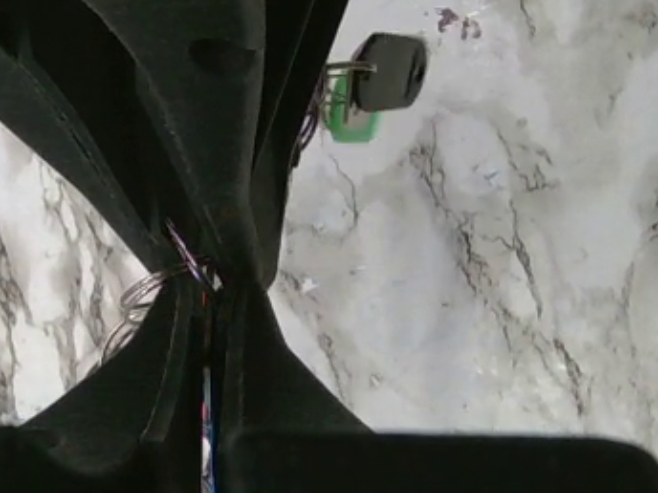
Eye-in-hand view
Operator: Which is closer to where the photo was taken from, the spot at pixel (161, 136) or the spot at pixel (655, 234)?
Robot: spot at pixel (161, 136)
Operator: Are the camera and the spot at pixel (345, 20) separated by more than 0.51 metres?
Robot: No
Operator: Now determine: the spot at pixel (157, 167) or the spot at pixel (307, 299), which is farther from the camera?
Robot: spot at pixel (307, 299)
Operator: Say the depth of the spot at pixel (557, 262). Report lengths in metres.
Robot: 0.306
